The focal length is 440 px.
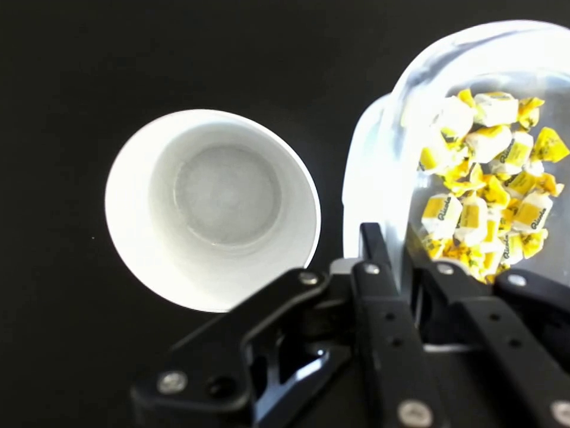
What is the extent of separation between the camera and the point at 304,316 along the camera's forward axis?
0.115 meters

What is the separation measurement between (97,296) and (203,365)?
393 millimetres

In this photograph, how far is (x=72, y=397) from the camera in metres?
0.477

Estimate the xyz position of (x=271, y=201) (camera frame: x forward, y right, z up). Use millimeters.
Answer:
(398, -12, 11)

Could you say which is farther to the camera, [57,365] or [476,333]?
[57,365]

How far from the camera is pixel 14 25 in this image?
37.5 cm

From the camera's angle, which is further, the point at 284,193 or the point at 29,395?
the point at 29,395

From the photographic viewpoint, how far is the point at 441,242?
190 mm

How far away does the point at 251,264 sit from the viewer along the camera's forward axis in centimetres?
39.3

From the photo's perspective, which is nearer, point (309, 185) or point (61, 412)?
point (309, 185)

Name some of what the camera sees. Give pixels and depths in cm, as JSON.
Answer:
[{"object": "bowl", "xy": [227, 194], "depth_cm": 39.9}]

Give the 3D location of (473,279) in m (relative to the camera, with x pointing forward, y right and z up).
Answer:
(0.121, 0.054, -0.019)

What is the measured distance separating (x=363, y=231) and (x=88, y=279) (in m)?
0.360

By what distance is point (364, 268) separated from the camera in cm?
12.7

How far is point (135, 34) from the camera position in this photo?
1.213 feet

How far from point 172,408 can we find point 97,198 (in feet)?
1.211

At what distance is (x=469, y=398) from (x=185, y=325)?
39.6 centimetres

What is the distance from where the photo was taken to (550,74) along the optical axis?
0.174 m
